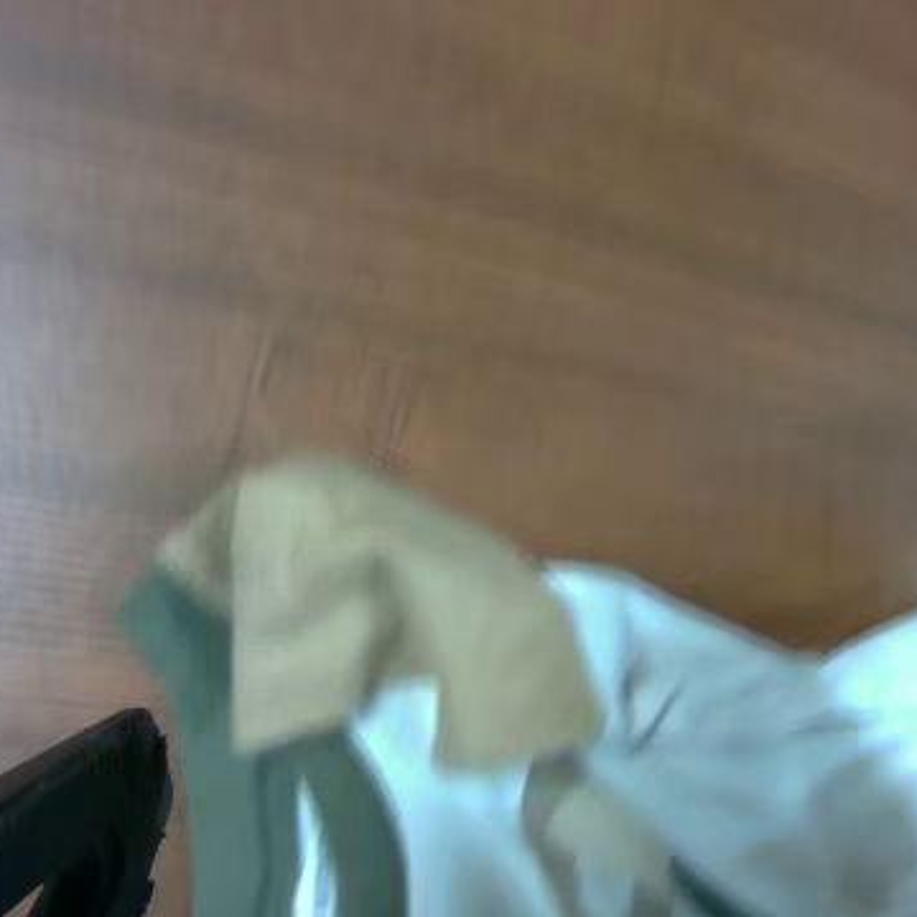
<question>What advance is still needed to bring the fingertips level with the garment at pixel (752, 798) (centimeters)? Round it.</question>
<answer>Counting only the direction the gripper points, the garment at pixel (752, 798) is ahead of the jaw tips by 10 cm.</answer>
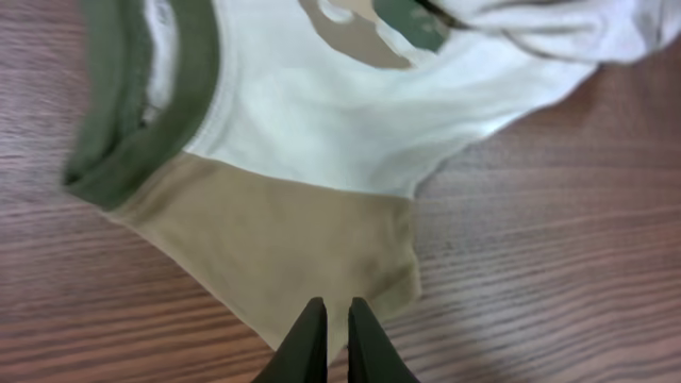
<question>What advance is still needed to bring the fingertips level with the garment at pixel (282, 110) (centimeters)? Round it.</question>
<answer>Counting only the direction the gripper points, the garment at pixel (282, 110) is ahead of the jaw tips by 8 cm.</answer>
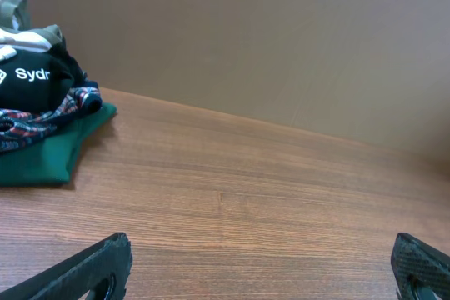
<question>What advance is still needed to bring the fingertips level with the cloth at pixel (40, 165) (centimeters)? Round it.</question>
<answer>Counting only the direction the gripper points, the cloth at pixel (40, 165) is ahead of the jaw tips by 18 cm.</answer>
